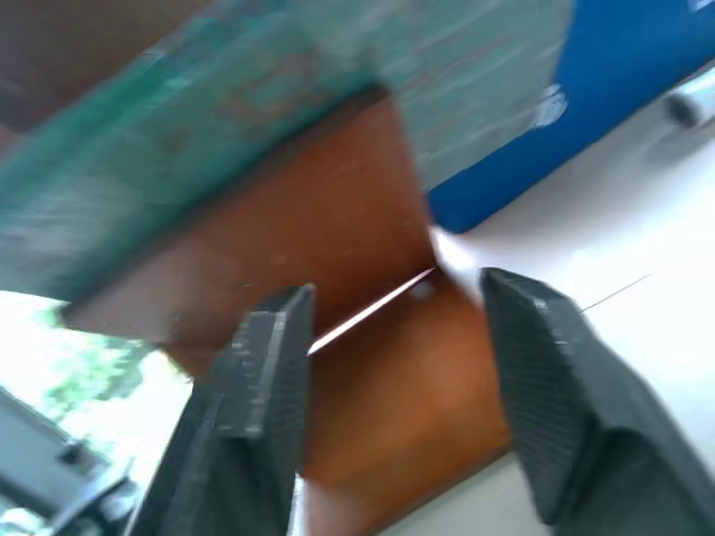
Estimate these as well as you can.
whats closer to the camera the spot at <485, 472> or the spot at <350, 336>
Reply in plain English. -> Of the spot at <350, 336> and the spot at <485, 472>, the one nearer the lens is the spot at <485, 472>.
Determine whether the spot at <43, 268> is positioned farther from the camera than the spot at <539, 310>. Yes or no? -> yes
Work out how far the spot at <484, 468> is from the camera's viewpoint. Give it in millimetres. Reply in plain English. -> The spot at <484, 468> appears at a camera distance of 197 mm.
